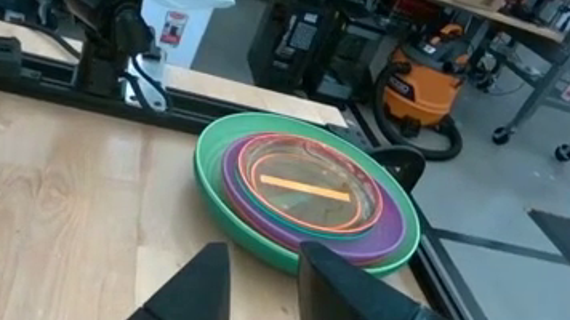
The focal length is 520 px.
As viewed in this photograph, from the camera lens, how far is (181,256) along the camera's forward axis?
1.500 feet

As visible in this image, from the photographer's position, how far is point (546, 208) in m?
3.08

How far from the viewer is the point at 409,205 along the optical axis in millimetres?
589

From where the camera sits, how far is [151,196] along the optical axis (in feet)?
1.67

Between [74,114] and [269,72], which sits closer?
[74,114]

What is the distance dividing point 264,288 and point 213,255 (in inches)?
15.10

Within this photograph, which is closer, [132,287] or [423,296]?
[132,287]

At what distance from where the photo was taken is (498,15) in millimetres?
3224

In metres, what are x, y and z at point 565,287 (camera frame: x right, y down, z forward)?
(1.230, 0.567, 2.457)

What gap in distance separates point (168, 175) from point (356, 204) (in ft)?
0.66

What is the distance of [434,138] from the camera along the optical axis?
3.33 metres

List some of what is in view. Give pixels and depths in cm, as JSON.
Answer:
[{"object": "table", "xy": [16, 234], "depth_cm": 39.9}]

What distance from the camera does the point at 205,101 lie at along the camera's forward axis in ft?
2.20

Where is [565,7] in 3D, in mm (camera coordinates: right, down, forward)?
(1731, -952, 3504)

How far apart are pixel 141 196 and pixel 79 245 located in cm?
9.8

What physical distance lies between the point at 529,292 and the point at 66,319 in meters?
2.33

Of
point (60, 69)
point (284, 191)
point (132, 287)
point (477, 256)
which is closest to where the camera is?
point (132, 287)

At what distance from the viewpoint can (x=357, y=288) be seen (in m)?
0.08
